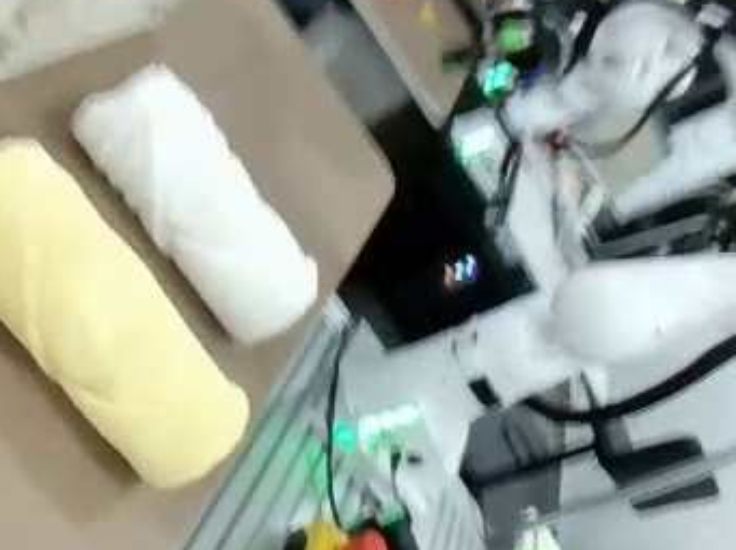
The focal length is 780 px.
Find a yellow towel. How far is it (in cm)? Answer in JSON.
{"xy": [3, 210], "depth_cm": 38.5}
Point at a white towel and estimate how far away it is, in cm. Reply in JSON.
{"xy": [147, 128], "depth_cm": 50.7}
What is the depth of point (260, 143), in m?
0.755
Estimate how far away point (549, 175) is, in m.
2.313
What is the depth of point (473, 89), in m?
2.022
